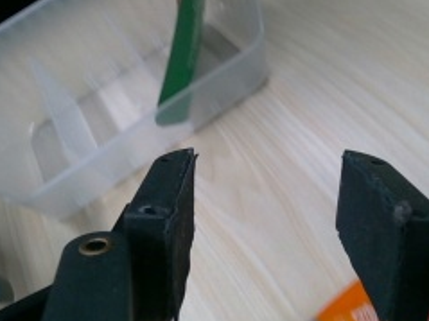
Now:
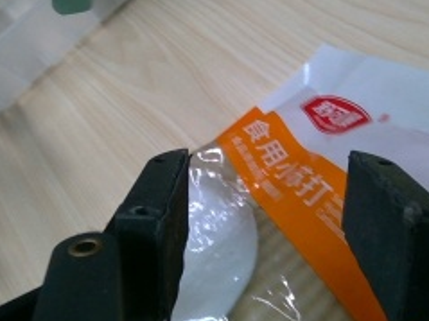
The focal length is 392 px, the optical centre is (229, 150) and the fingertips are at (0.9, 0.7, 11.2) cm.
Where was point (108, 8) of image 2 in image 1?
[203, 117]
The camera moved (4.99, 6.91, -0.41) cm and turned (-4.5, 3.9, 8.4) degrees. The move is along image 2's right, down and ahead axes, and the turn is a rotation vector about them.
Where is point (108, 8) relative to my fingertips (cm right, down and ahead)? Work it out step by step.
Match in image 1: (203, 117)
Lens distortion: small
Without the rotation = (203, 117) rotated by (4.5, -3.9, -8.4) degrees = (169, 92)
Shift in y = 92 - 8 = 84 px
Pixels from centre = 92 - 150 = -58 px
Depth = (focal length * move down - pixels from centre * move ahead) / shift = (392 * 6.91 - (-58) * (-0.41)) / 84 = (2708.72 - 23.78) / 84 = 2684.94 / 84 = 32.0 cm
Right of the camera = (x - centre x) * depth / focal length = (108 - 229) * 32.0 / 392 = -9.9 cm
Down from the camera = (y - centre y) * depth / focal length = (8 - 150) * 32.0 / 392 = -11.6 cm
Offset = (right, down, depth) - fingertips = (-9.9, -11.6, 32.0) - (0.9, 0.7, 11.2) = (-10.8, -12.3, 20.8) cm
Would the fingertips close on that exact spot? no
